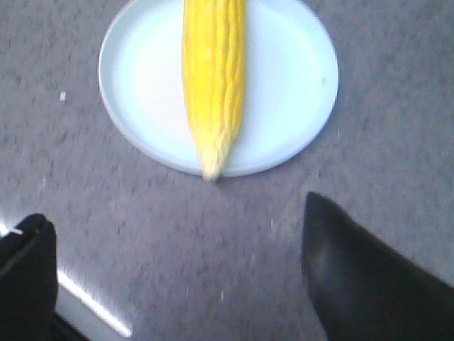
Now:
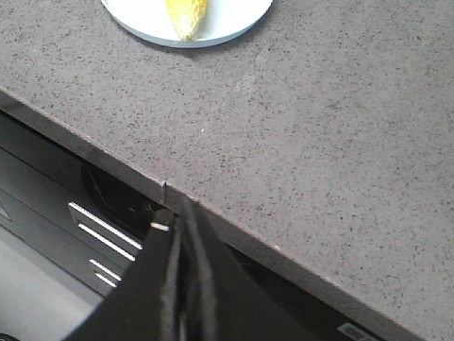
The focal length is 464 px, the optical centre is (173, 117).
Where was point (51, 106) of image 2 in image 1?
hidden
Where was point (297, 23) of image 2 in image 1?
[360, 129]
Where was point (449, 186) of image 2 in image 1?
out of view
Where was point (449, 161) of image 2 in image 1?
out of view
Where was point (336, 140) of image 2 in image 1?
hidden
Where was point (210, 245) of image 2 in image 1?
on the gripper
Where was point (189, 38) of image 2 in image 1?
[213, 175]
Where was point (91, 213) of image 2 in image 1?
hidden
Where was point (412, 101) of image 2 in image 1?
out of view
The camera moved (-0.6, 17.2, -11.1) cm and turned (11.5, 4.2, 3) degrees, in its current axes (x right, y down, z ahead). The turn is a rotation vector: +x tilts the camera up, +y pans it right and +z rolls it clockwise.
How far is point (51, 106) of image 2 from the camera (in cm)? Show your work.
In image 1: hidden, so can't triangulate
Depth: about 40.4 cm
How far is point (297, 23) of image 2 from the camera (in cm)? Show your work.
In image 1: (360, 129)
Lens distortion: small
Without the rotation = (360, 129) rotated by (-11.5, -4.2, -3) degrees = (328, 213)
Disparity in y = 213 - 23 = 190 px
Pixels from centre = 213 - 117 = 96 px
Depth = (focal length * move down - pixels from centre * move ahead) / disparity = (464 * 17.2 - 96 * (-11.1)) / 190 = (7980.8 - (-1065.6)) / 190 = 9046.4 / 190 = 47.6 cm
